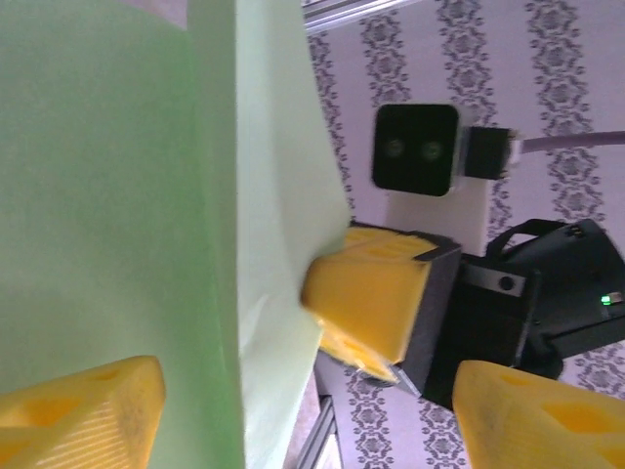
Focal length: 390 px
Operator: I need to know if the surface at (x=343, y=20) is closer than 0.9 m to the camera.
Robot: yes
Operator: Is the surface at (x=323, y=318) in excess of 0.05 m from the lens?
Robot: yes
Operator: Camera-to-surface at (x=479, y=160) range?
Robot: 0.175 m
Operator: For my depth test, please say which of the surface at (x=488, y=300) and the surface at (x=434, y=304) is the farther object.
Robot: the surface at (x=488, y=300)
Operator: What's the camera's distance to the surface at (x=538, y=339)?
Robot: 0.223 m
